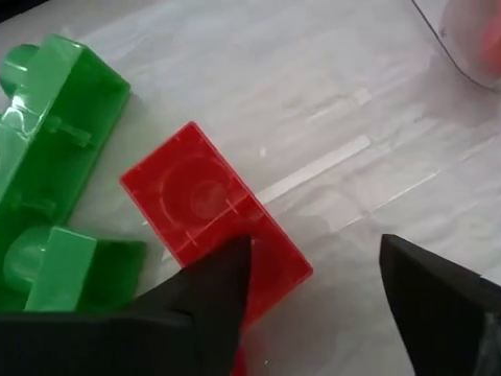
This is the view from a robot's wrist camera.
Q1. Need the vertical delta between the gripper's pointing axis and the green block at column 27, row 198 in gripper coordinates. I need it in m. A rough figure will do.
A1. Moving 0.01 m up aligns it.

Q2. is the green block at column 27, row 198 more right than the gripper fingers
(yes/no)
A2. no

Q3. If we only count the gripper's forward direction, how far is the green block at column 27, row 198 from the fingertips in m? A rough figure will do.
A3. That'd be 0.02 m.

